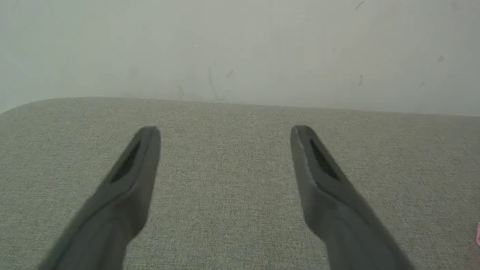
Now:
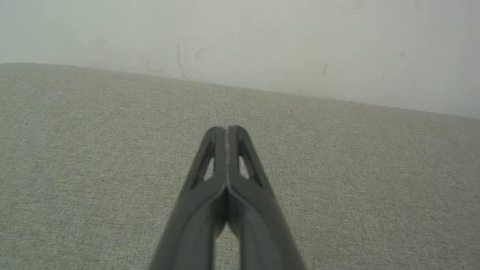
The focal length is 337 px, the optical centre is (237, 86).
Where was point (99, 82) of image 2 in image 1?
[139, 113]
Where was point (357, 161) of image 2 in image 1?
[415, 179]
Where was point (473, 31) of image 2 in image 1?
out of view
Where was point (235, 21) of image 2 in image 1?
[266, 39]
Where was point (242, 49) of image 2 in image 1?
[274, 67]
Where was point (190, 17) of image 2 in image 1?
[220, 39]
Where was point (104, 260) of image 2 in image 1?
out of view
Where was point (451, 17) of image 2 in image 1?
out of view
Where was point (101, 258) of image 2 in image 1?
out of view
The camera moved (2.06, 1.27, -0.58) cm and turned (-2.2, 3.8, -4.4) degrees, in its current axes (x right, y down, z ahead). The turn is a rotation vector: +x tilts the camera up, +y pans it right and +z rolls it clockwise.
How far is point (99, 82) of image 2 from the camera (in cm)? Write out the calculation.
In image 1: (139, 113)
Lens distortion: small
With the camera's turn undone = (139, 113) rotated by (2.2, -3.8, 4.4) degrees = (113, 92)
Disparity in x = 113 − 99 = 14 px
Pixels from centre = 113 − 237 = -124 px
Depth = (focal length × move right − pixels from centre × move ahead) ÷ disparity = (337 × 2.06 − (-124) × (-0.58)) ÷ 14 = (694.22 − 71.92) ÷ 14 = 622.3 ÷ 14 = 44.4 cm
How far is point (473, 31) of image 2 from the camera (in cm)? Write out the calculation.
In image 1: out of view, so can't triangulate
Depth ≈ 55.1 cm
